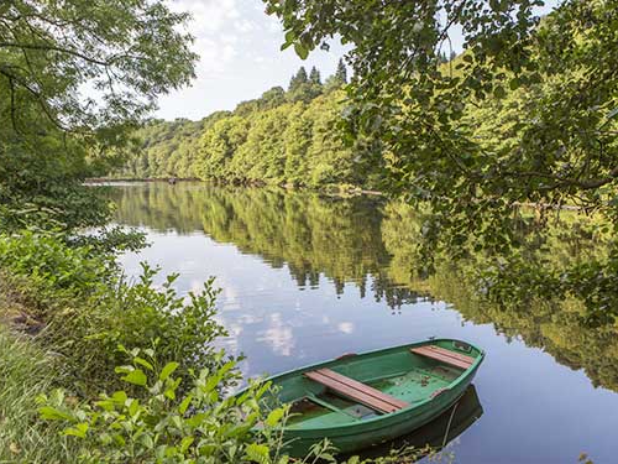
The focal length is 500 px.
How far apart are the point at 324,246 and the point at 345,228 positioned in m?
5.65

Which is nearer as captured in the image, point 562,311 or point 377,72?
point 377,72

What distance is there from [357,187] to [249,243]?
3344 centimetres

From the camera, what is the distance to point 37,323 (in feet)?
18.1

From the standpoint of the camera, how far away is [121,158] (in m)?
12.8

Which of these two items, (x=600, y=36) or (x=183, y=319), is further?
(x=183, y=319)

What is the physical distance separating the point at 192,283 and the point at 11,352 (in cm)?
1574

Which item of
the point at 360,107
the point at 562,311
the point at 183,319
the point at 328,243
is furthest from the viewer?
the point at 328,243

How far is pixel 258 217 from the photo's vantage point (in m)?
39.4

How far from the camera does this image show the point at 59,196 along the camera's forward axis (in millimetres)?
12479

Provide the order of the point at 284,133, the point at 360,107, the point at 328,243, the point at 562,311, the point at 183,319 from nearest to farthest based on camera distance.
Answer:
the point at 360,107
the point at 183,319
the point at 562,311
the point at 328,243
the point at 284,133

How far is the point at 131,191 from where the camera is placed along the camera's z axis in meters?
77.5

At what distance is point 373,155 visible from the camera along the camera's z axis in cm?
306

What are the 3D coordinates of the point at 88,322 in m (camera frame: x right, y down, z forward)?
(-2.52, 1.03, 5.73)

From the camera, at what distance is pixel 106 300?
6.24 m

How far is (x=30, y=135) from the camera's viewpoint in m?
12.4

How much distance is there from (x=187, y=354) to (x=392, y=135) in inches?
158

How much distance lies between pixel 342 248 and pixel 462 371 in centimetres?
1619

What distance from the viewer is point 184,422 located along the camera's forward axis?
89.8 inches

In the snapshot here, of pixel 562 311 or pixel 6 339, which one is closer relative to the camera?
pixel 6 339

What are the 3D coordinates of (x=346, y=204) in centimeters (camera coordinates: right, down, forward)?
(352, -253, 4613)

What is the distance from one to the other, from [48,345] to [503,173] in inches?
180

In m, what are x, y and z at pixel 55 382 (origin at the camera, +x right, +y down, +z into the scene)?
(-2.21, 1.31, 4.37)
